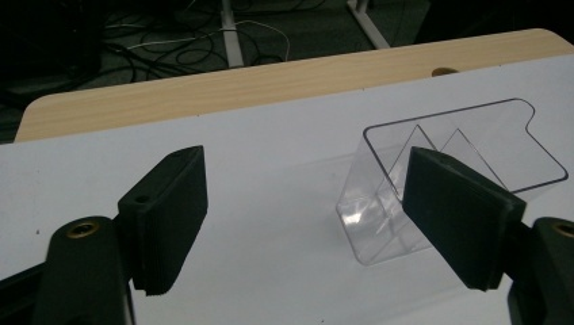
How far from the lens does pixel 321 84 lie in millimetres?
391

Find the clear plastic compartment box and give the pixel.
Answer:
(383, 209)

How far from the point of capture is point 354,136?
31.5 centimetres

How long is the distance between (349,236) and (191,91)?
265mm

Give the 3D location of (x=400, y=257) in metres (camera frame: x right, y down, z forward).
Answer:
(0.093, 0.079, 0.242)

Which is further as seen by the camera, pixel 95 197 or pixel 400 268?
pixel 95 197

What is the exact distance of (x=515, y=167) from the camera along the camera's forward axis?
20.9 centimetres

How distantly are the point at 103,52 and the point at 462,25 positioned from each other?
153.6cm

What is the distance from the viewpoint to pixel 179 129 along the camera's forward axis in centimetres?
31.4

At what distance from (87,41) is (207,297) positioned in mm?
1424

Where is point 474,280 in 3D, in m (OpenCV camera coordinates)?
(0.050, 0.032, 0.078)

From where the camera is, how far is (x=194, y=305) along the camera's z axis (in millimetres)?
217

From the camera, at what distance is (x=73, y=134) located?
12.00 inches

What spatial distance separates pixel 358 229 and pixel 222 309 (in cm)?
12.5

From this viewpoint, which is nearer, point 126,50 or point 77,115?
point 77,115

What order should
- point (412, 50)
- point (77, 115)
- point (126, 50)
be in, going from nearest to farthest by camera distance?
point (77, 115)
point (412, 50)
point (126, 50)

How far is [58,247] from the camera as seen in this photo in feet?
0.202

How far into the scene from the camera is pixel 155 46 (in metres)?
1.400
